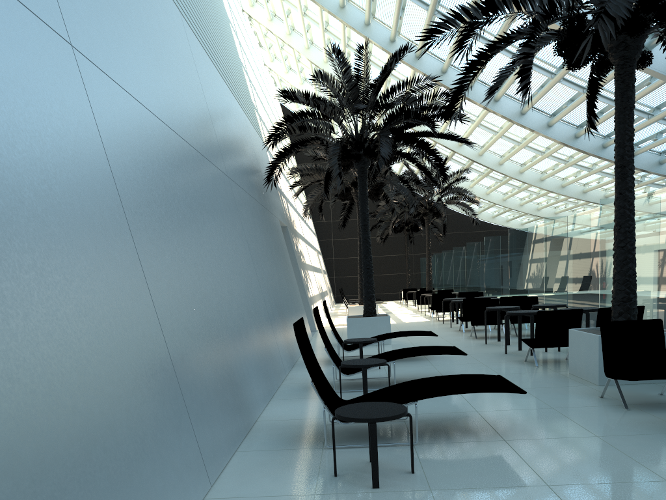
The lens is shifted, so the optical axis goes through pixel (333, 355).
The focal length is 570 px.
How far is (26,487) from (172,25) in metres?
7.51

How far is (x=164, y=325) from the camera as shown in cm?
423

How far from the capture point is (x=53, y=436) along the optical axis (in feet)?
8.14

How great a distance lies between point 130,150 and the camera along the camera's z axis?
4.55 metres

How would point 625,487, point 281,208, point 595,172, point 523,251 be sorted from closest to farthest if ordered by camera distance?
point 625,487
point 523,251
point 281,208
point 595,172

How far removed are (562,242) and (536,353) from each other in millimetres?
3580

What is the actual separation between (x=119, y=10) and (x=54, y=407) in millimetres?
4509

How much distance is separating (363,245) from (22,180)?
426 inches

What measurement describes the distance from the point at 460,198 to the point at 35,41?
23.3 metres

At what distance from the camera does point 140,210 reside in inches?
173

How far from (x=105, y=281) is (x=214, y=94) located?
7619 millimetres

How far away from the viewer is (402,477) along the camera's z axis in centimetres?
430

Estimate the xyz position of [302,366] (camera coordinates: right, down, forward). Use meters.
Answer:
(-0.55, 0.19, 10.33)

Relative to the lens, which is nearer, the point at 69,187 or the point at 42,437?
the point at 42,437

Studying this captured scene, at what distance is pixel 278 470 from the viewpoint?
15.2 ft

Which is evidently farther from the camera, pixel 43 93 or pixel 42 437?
pixel 43 93

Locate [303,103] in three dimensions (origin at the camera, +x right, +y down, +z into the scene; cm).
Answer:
(-60, -514, 1159)

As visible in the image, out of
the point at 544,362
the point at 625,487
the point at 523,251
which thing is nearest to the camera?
the point at 625,487

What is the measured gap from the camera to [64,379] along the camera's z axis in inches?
106

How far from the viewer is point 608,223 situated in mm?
9699

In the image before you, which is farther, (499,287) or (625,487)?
(499,287)

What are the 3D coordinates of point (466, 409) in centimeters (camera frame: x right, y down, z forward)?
(150, 60, 637)

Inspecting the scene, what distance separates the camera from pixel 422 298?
81.6 feet
